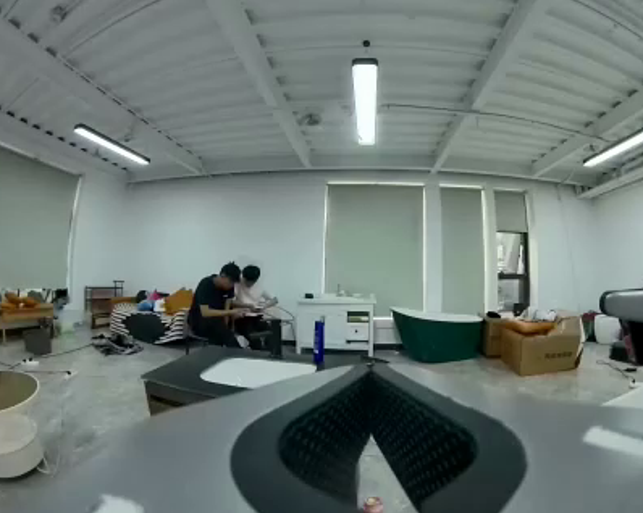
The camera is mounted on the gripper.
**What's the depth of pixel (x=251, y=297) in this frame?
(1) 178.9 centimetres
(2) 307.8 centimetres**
2

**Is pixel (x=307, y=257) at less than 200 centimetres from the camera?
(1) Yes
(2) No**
2

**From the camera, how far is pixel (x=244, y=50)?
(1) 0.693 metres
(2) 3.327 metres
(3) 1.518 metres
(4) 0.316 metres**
3

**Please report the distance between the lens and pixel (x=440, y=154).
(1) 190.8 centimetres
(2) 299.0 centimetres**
2

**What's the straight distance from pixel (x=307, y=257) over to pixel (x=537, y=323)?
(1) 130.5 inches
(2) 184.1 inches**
1

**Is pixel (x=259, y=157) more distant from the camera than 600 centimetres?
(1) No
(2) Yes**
1

